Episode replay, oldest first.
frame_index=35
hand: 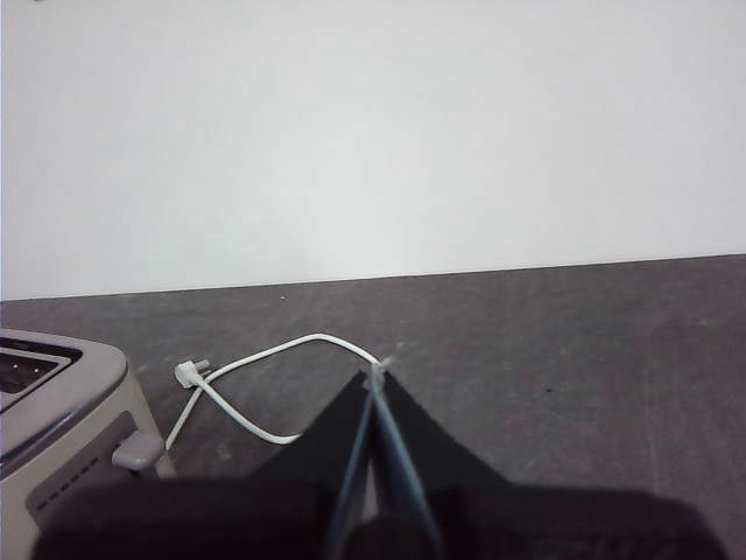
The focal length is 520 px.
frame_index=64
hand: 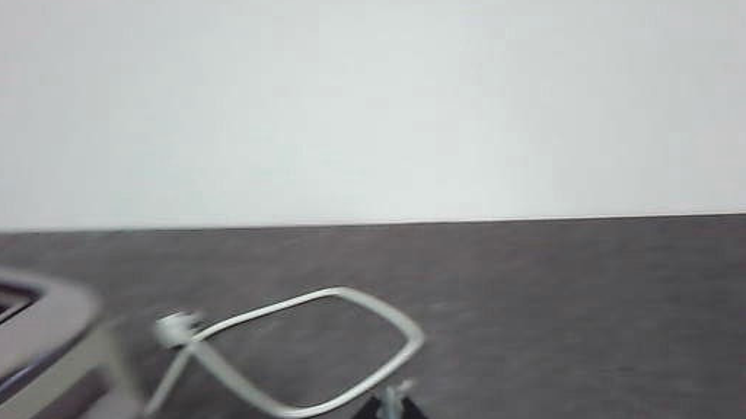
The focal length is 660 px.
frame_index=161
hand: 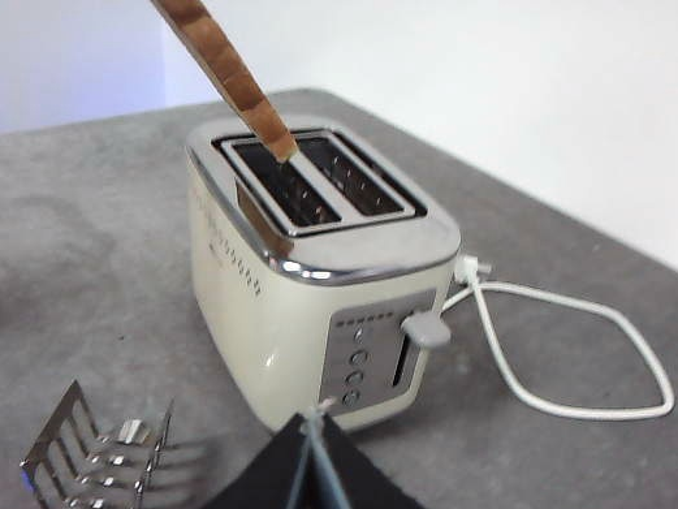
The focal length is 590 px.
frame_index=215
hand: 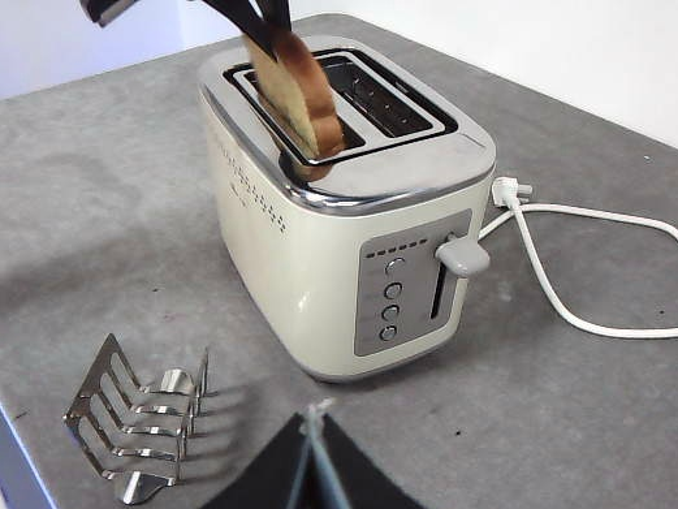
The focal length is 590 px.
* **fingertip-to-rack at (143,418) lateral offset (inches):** 5 to the left
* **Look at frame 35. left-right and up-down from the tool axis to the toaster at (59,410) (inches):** 8 to the left, 5 down
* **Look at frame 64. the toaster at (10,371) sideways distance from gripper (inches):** 8 to the left
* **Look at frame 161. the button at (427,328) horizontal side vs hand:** right
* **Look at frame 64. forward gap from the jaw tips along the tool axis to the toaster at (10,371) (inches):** 7
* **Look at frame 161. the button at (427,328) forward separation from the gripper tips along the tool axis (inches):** 10
